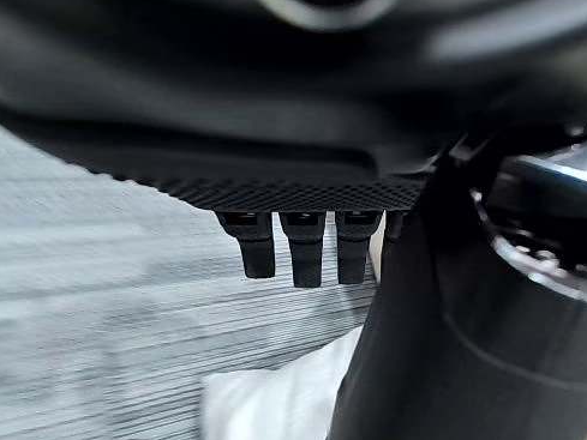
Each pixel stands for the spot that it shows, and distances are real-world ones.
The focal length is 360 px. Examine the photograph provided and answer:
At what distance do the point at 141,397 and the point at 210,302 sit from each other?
0.525 feet

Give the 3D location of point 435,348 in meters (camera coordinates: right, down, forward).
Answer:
(0.025, 0.022, 0.059)

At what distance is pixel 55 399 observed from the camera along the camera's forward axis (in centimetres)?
50.5

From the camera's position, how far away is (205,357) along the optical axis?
565 mm

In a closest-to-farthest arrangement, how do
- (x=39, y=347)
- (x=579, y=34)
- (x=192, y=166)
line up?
(x=579, y=34), (x=192, y=166), (x=39, y=347)

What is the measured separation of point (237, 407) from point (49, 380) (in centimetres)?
24.9

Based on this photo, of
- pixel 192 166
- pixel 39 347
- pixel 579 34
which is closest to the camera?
pixel 579 34

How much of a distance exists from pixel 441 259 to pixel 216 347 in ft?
1.871

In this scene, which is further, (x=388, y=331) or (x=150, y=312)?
(x=150, y=312)

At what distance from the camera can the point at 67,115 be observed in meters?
0.060

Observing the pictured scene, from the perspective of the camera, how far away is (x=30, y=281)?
56.3cm

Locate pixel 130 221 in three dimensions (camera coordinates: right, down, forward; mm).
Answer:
(-259, 4, 629)

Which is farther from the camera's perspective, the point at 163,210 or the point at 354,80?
the point at 163,210

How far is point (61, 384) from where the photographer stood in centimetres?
51.4

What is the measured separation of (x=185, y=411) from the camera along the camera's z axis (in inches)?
20.64

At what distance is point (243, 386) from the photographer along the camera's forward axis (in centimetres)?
50.0

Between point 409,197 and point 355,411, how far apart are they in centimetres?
5.1

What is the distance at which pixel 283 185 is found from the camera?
0.260 ft

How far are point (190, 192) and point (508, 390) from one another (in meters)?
0.075

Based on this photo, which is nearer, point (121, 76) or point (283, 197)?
point (121, 76)

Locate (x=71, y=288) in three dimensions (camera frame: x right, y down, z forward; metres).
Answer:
(-0.318, 0.101, 0.570)

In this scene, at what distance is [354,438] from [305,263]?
8.7 centimetres

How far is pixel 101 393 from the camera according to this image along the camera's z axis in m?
0.518
